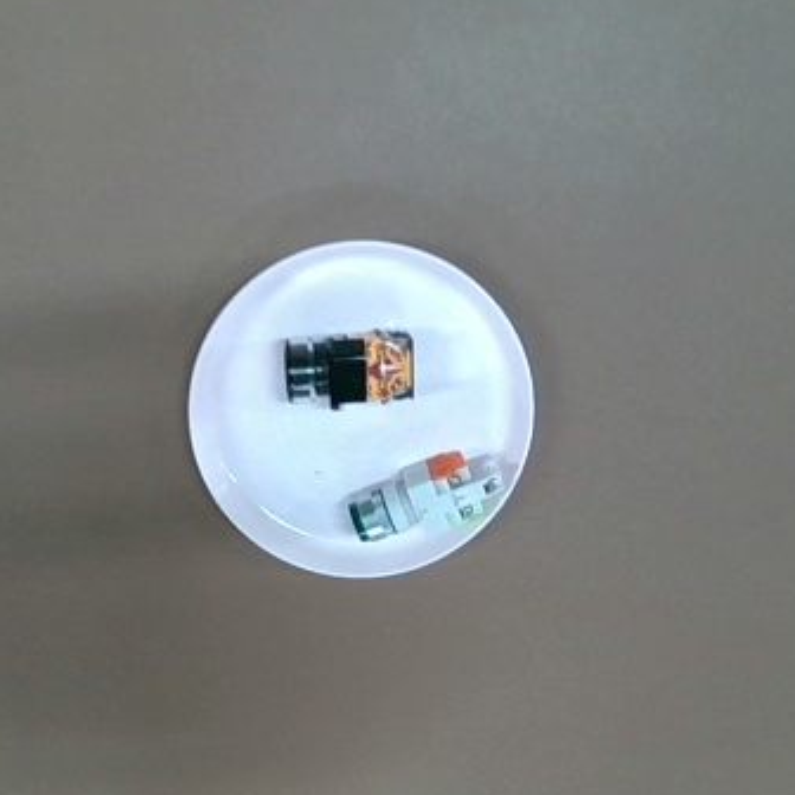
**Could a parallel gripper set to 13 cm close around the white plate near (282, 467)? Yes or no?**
no

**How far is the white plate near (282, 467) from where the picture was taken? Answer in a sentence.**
The depth of the white plate near (282, 467) is 51.5 cm.

